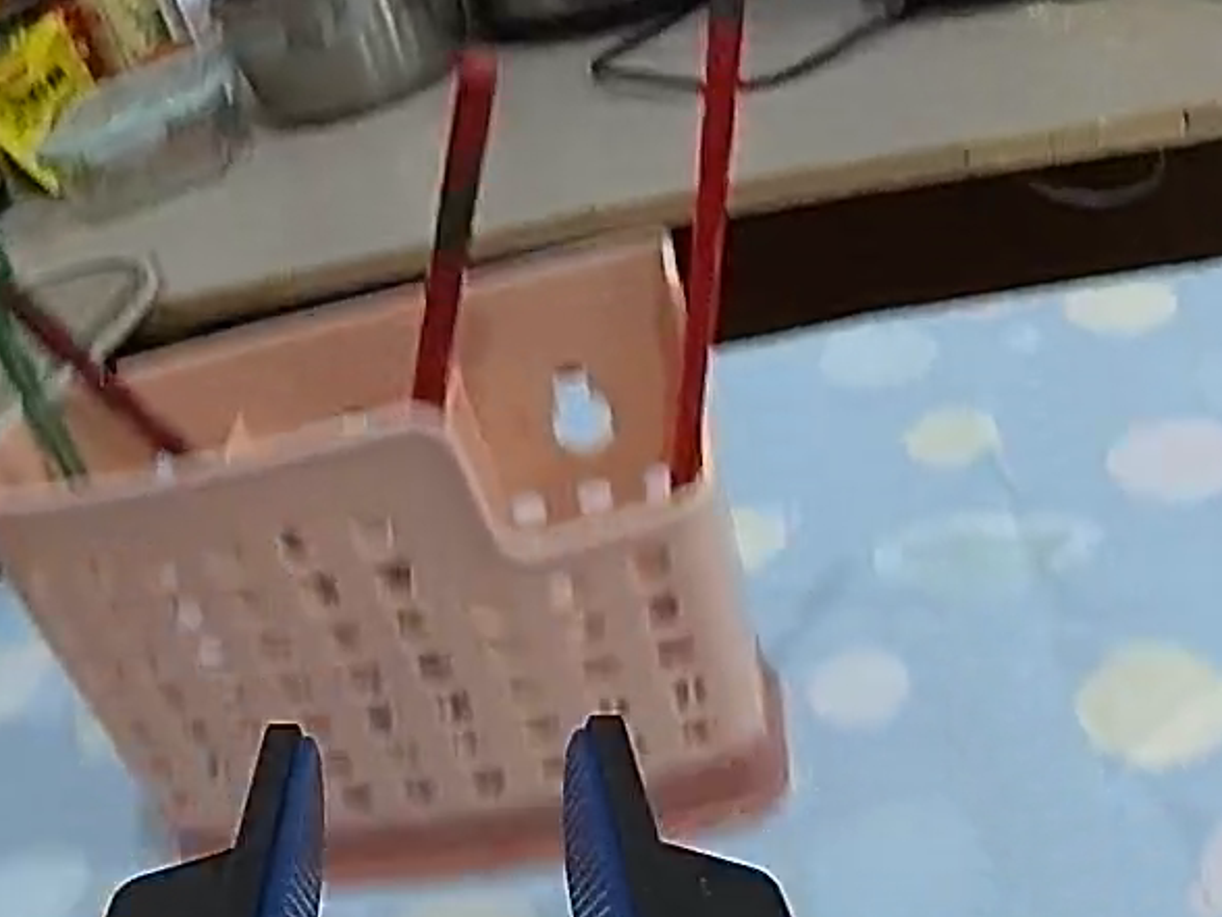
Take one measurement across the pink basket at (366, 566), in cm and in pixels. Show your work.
Actual size ≈ 15.6 cm
Edge pixels: (300, 317), (431, 867)
Size in the image = √((431 − 300)² + (867 − 317)²) = 565 px
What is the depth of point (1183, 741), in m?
0.294
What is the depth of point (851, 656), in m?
0.370
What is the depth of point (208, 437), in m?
0.357
